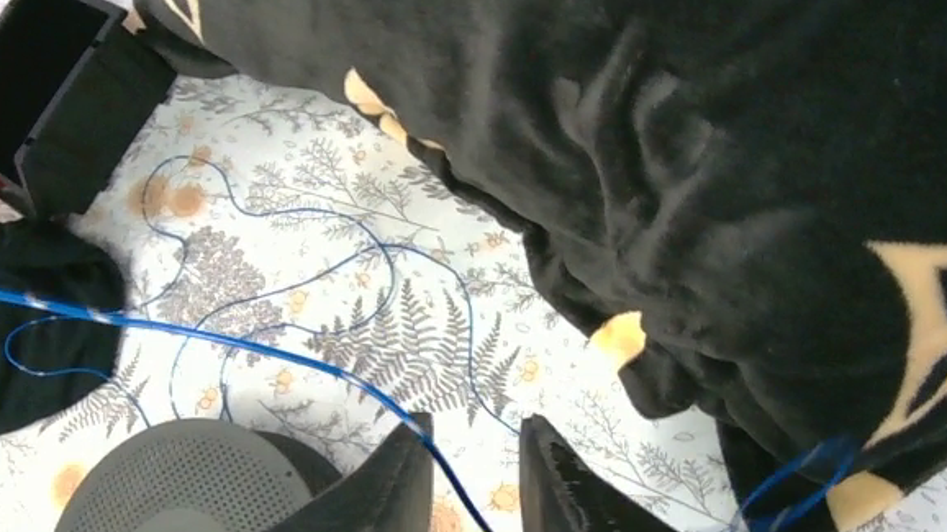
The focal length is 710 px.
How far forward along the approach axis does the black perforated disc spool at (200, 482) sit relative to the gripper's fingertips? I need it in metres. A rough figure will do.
roughly 0.13 m

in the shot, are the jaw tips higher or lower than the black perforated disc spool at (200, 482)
higher

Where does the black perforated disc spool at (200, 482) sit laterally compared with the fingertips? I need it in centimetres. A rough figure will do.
17 cm left

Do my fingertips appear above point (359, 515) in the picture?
yes

